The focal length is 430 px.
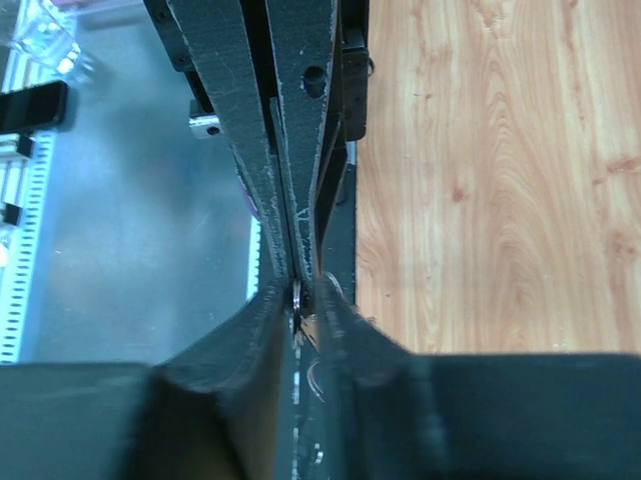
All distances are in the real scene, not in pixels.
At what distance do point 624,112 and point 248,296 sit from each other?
18.43 inches

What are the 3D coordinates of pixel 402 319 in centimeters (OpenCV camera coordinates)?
(8.9, 8.8, 47.8)

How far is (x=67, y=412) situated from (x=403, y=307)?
46.7 cm

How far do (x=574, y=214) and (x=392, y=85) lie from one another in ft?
0.85

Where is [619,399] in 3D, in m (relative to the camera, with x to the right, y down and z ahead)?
(0.022, 0.012, 0.033)

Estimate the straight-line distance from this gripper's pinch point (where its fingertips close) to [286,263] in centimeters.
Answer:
0.9

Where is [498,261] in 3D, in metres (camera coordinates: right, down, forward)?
(0.191, 0.023, 0.470)

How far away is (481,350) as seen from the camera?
0.46 metres

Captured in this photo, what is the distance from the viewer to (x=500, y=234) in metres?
0.48

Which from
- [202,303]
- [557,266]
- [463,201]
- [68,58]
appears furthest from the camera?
[68,58]

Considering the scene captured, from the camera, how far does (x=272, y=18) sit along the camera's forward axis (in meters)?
0.12

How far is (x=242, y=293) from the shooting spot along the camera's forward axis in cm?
52.2

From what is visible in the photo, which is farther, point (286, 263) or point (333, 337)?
point (286, 263)

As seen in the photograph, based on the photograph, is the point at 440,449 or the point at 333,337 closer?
the point at 440,449

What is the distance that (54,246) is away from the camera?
603mm

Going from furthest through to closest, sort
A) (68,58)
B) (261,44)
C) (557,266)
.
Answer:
(68,58) > (557,266) > (261,44)

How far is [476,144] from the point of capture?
1.653ft

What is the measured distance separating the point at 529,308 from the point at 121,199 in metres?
0.53

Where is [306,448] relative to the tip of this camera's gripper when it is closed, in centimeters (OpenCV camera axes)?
(-0.3, 21.0, 31.8)

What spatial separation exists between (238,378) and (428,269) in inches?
17.28

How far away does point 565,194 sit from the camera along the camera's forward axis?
1.545 ft

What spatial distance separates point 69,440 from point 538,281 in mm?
493

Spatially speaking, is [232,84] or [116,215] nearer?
[232,84]

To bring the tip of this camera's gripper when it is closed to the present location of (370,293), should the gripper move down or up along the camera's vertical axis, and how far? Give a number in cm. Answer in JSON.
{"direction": "down", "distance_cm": 4.4}

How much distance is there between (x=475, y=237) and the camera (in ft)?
1.58

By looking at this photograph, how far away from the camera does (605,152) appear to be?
47.1 centimetres

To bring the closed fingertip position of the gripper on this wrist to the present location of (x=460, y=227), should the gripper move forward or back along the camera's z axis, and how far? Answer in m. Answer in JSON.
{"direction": "forward", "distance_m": 0.338}
